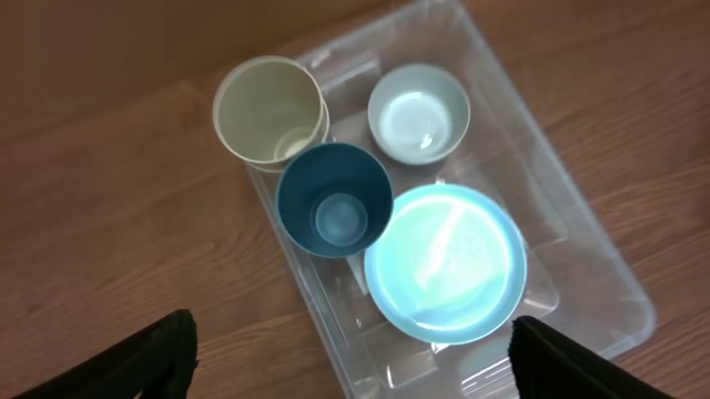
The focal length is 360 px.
In this image, the depth of the spot at pixel column 407, row 252 is roughly 44.7 cm.
Comparing the spot at pixel column 59, row 152 with the spot at pixel column 469, row 64, the object at greater depth is the spot at pixel column 59, row 152.
Measured from the camera, the spot at pixel column 269, row 296 is 46.9 cm away.
The estimated distance from the spot at pixel column 513, row 351 to the spot at pixel column 269, row 296 is 41.3 cm.
The estimated depth of the spot at pixel column 4, row 184 from the camera is 52.5 cm.
In this image, the depth of the spot at pixel column 513, row 351 is roughly 9.5 cm.
